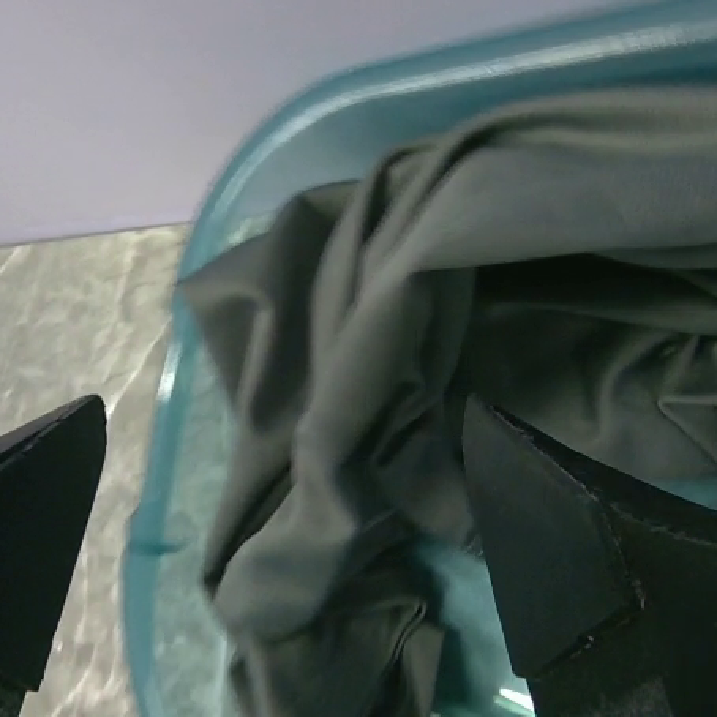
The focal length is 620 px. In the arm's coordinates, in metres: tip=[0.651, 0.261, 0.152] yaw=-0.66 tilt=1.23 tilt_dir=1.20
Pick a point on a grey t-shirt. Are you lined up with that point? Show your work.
Grey t-shirt: pixel (417, 322)
Where the gripper would land, going straight down: (360, 424)
Gap right in the image ≈ 0.019 m
Gap up in the image ≈ 0.026 m
Image right, in the arm's axes = (cos(yaw), sin(yaw)) = (cos(-0.66), sin(-0.66)) = (0.790, -0.613)
Image up, in the arm's axes = (-sin(yaw), cos(yaw)) = (0.613, 0.790)
Move = gap right × image right + gap up × image up = 0.019 × (0.790, -0.613) + 0.026 × (0.613, 0.790) = (0.031, 0.009) m
New position = tip + move = (0.651, 0.261) + (0.031, 0.009) = (0.682, 0.270) m
Length of the move = √(0.031² + 0.009²) = 0.032 m
Lined up (within 0.02 m)? 0.032 ≥ 0.02, so no
